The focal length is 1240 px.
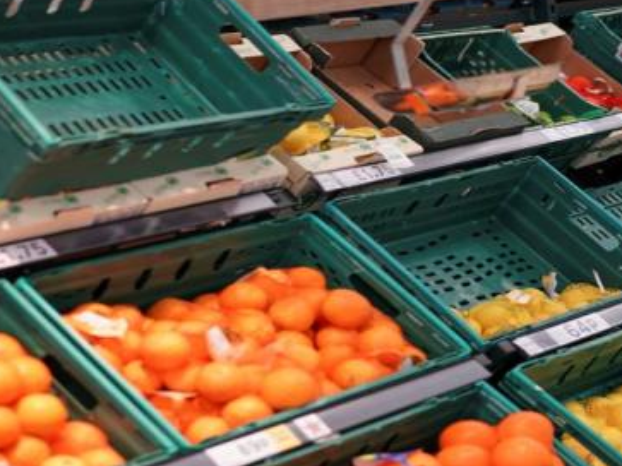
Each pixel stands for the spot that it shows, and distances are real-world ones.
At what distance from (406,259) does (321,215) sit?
47cm

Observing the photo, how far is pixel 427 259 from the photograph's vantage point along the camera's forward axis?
3.51 metres

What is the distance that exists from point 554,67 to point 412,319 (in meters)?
1.05

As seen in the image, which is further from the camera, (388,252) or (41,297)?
(388,252)

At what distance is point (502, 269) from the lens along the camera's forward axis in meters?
3.56

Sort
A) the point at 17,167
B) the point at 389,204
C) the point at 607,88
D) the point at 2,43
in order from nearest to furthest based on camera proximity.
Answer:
1. the point at 17,167
2. the point at 2,43
3. the point at 389,204
4. the point at 607,88

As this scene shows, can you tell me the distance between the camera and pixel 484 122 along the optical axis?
11.3 feet

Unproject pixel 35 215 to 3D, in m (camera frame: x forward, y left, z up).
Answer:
(2.44, 0.54, 0.03)

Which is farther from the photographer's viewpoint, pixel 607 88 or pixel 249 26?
pixel 607 88

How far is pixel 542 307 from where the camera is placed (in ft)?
10.7

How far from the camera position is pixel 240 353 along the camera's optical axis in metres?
2.56

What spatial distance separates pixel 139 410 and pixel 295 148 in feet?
3.47

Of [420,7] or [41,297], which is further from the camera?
[420,7]

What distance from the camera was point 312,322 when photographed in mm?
2829

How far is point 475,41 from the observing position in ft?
13.7

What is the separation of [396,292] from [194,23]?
0.79m

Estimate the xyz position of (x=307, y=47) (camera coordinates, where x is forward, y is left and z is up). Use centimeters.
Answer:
(360, 1, 54)

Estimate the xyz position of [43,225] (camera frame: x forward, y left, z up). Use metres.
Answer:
(2.45, 0.52, 0.01)

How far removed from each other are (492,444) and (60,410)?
2.97 feet

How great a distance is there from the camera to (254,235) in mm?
2909

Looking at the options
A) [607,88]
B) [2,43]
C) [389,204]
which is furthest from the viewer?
[607,88]

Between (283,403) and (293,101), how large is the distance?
726mm

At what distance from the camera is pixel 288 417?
2376 mm
